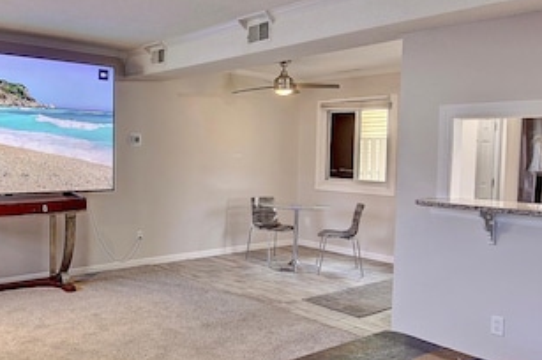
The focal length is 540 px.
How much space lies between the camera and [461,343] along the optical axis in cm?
352

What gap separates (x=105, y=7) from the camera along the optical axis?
3910mm

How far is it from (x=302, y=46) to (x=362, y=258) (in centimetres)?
364

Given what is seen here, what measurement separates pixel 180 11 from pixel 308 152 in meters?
4.02

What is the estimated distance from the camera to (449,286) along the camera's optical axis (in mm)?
3564

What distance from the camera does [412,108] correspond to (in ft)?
12.1

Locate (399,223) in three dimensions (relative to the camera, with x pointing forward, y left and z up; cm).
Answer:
(383, -87, -30)

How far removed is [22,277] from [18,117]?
62.9 inches

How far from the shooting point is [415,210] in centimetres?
372

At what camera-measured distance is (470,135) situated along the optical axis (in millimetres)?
3578

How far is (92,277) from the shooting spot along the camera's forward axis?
5.39m

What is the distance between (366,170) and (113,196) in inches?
129

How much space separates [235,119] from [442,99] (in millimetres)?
3769

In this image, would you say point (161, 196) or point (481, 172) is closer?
point (481, 172)

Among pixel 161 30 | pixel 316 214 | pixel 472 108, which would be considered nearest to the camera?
pixel 472 108

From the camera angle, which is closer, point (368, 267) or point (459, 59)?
point (459, 59)

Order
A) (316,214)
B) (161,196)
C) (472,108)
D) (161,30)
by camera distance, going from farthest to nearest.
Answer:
(316,214), (161,196), (161,30), (472,108)

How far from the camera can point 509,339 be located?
10.8 ft

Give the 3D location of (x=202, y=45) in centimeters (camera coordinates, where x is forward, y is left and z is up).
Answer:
(474, 61, 118)

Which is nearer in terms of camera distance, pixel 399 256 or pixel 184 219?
pixel 399 256

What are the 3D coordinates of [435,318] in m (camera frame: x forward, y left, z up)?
(3.64, -1.05, -0.90)

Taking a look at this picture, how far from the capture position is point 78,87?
5064 millimetres

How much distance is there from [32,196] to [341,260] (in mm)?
3722
